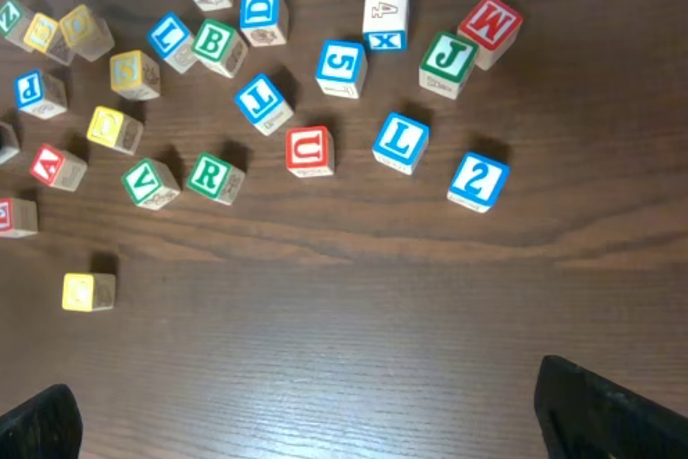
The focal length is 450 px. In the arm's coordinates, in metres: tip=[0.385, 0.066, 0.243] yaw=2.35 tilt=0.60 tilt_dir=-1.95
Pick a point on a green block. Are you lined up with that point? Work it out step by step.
Green block: pixel (448, 60)
Spot straight below the gripper: (381, 328)
Gap right in the picture ≈ 0.052 m
Gap up in the picture ≈ 0.183 m
Picture right, in the arm's axes = (cos(yaw), sin(yaw)) = (cos(2.35), sin(2.35)) = (-0.703, 0.711)
Picture up, in the arm's axes = (-sin(yaw), cos(yaw)) = (-0.711, -0.703)
Move = gap right × picture right + gap up × picture up = 0.052 × (-0.703, 0.711) + 0.183 × (-0.711, -0.703) = (-0.167, -0.092) m
Target = tip + move = (0.385, 0.066) + (-0.167, -0.092) = (0.218, -0.026) m
Distance to move = √((-0.167)² + (-0.092)²) = 0.191 m
Lined up (within 0.02 m)? 0.191 ≥ 0.02, so no
